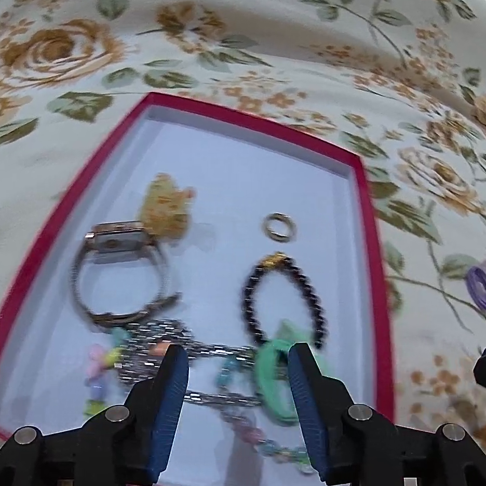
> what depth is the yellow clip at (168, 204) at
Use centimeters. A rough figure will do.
21 cm
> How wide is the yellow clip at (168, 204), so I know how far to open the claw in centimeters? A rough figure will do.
3 cm
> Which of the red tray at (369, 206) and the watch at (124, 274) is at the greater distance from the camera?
The red tray
